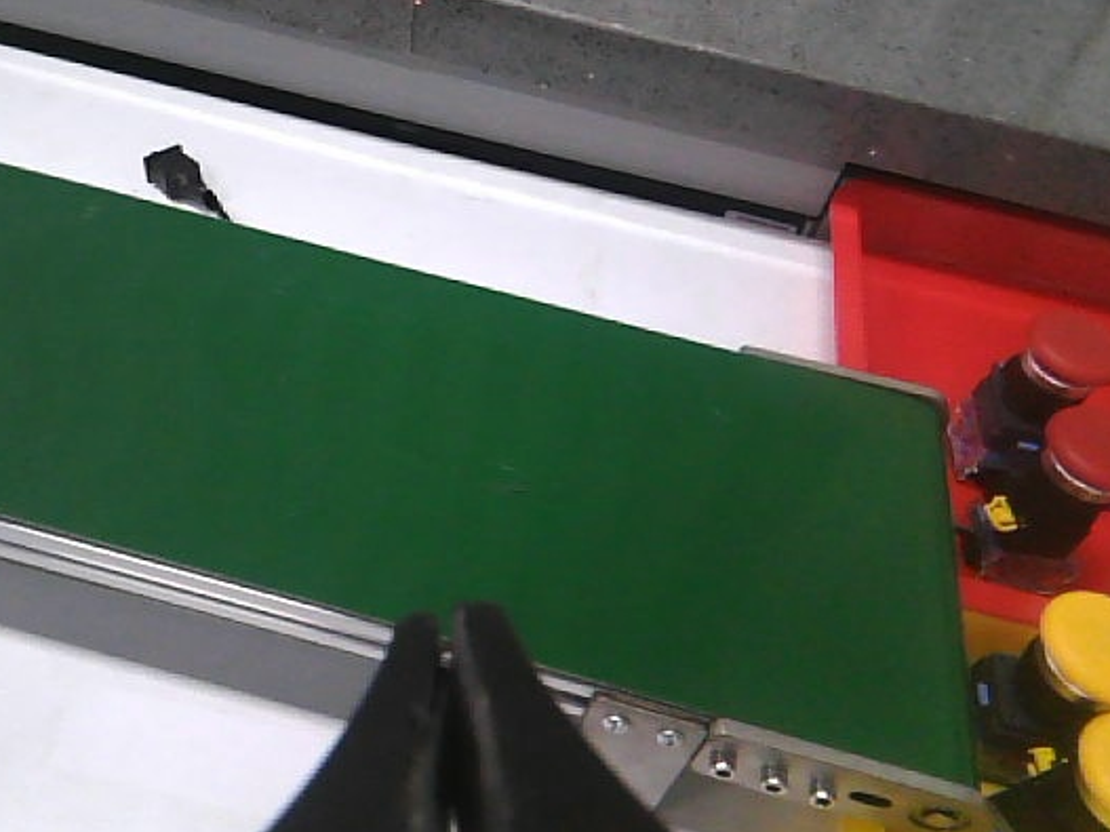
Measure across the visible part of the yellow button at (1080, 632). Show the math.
Physical span ≈ 3.1 cm
Opposite edges: (1080, 592), (1080, 691)
Apparent span = 691 - 592 = 99 px
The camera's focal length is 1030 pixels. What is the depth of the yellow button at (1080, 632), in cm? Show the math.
Depth = focal length * physical span / apparent span = 1030 * 3.1 / 99 = 32.3 cm
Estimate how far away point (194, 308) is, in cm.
36.6
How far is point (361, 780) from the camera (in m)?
0.079
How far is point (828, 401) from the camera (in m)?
0.374
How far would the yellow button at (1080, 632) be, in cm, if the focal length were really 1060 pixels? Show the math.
Depth = focal length * physical span / apparent span = 1060 * 3.1 / 99 = 33.2 cm
